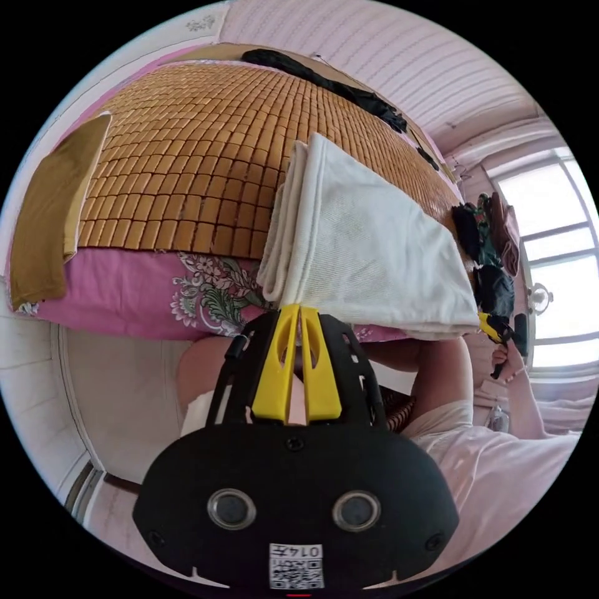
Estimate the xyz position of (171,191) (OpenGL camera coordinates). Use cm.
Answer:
(-19.7, 17.0, -18.7)

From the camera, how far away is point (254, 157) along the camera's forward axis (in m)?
0.245

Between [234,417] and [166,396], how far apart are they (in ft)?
2.799

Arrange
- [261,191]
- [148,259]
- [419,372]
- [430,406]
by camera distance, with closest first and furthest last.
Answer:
[148,259] → [261,191] → [430,406] → [419,372]

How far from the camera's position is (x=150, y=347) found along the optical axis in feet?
1.856

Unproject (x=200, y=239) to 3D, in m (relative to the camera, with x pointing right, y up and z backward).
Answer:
(-0.138, 0.089, -0.206)

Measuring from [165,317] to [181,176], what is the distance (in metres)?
0.220

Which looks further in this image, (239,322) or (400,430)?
(400,430)

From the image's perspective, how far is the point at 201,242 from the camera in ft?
0.678

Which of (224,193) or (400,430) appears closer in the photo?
(224,193)

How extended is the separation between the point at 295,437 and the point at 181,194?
0.312 m

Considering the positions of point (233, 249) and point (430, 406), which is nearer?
point (233, 249)

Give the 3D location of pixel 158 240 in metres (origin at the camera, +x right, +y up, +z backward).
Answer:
(-0.196, 0.087, -0.181)

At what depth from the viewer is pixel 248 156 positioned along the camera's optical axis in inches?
9.42

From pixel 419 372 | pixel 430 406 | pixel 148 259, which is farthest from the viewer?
pixel 419 372

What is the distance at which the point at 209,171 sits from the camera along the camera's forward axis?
0.211m

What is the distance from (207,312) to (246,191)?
0.196m

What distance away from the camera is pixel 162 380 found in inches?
22.57

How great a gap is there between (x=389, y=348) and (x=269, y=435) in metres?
0.815

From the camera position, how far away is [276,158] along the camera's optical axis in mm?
264

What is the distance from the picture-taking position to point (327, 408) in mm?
62

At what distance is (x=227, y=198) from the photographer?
0.734 ft

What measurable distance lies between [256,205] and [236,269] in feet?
0.359
